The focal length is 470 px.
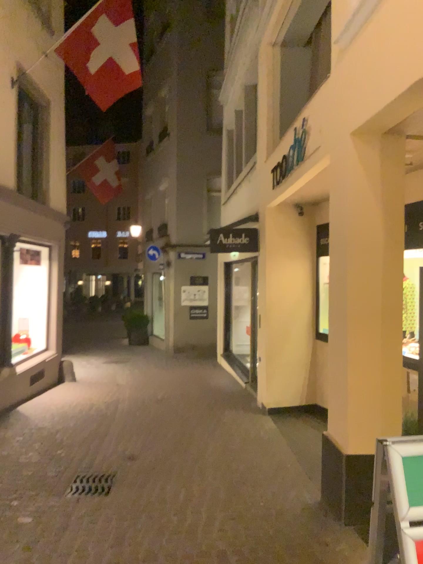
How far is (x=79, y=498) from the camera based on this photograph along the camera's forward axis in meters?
3.81

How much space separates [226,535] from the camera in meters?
3.09

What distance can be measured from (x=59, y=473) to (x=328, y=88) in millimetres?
4088

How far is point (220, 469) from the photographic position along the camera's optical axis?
4359mm

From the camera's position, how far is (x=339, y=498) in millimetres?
3406

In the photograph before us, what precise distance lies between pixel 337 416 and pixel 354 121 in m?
2.05

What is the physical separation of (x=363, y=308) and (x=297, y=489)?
166 centimetres

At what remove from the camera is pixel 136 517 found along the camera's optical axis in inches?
135

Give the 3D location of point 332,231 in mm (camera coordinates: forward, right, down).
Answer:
(3332, 860, -314)

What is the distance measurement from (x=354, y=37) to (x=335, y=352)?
2155 mm

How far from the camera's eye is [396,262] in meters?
3.26

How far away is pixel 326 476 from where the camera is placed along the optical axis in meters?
3.60

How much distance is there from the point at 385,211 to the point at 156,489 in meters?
2.85

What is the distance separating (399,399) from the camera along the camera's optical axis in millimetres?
3330

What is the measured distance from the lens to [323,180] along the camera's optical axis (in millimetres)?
4047

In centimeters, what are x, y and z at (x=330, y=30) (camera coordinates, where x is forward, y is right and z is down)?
(369, 94, -191)

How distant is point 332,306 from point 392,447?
220 centimetres

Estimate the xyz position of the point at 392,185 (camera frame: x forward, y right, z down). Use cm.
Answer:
(326, 125, -63)
